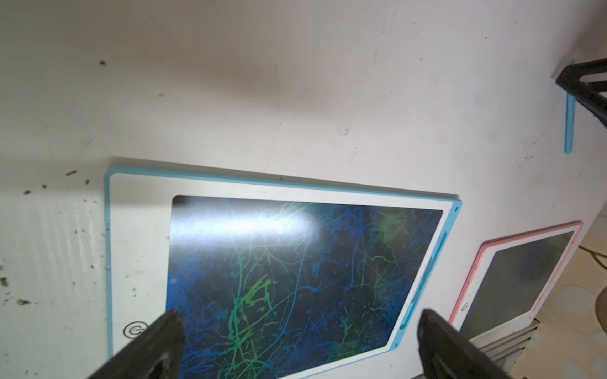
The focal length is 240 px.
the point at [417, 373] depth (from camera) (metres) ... 0.369
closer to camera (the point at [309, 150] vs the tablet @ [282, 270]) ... point at [309, 150]
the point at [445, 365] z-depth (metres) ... 0.077
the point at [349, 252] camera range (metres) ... 0.205
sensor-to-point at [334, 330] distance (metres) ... 0.236
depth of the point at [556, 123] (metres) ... 0.273
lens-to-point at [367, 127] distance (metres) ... 0.169
